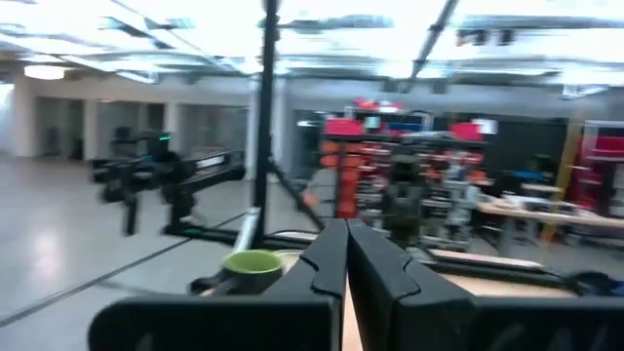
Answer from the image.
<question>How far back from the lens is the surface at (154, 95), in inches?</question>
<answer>191.8</answer>
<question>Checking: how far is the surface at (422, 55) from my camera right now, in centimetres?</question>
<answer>413.9</answer>
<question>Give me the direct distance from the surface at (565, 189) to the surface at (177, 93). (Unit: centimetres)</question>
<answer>505.0</answer>
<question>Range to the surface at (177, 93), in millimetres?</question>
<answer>4848</answer>
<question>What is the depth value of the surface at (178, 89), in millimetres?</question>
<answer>4840</answer>
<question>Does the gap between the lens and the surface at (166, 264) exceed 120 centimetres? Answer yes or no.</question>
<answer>Yes</answer>
